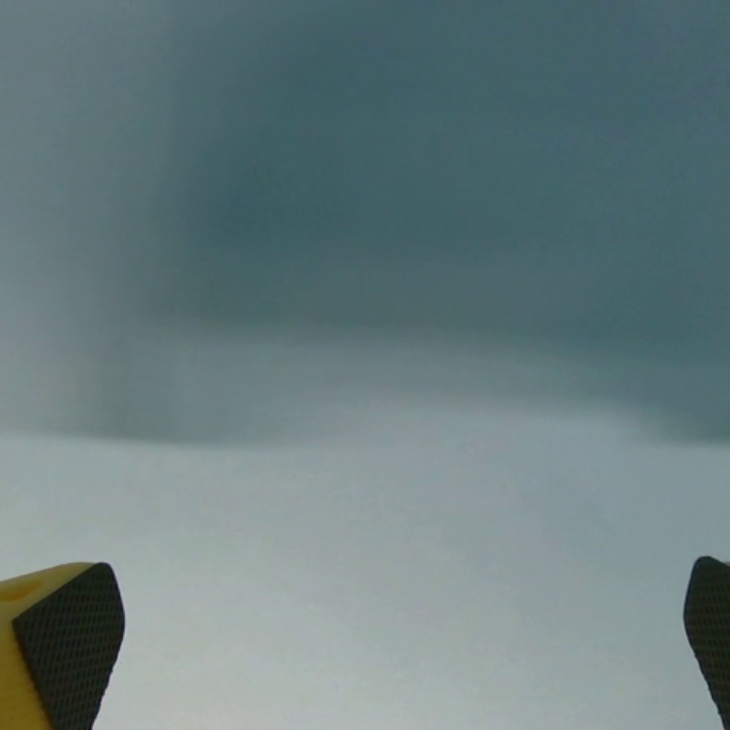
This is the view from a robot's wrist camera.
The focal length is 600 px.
[INFO] the sheet seen at (394, 502) left-right offset: Left 0.2 cm.
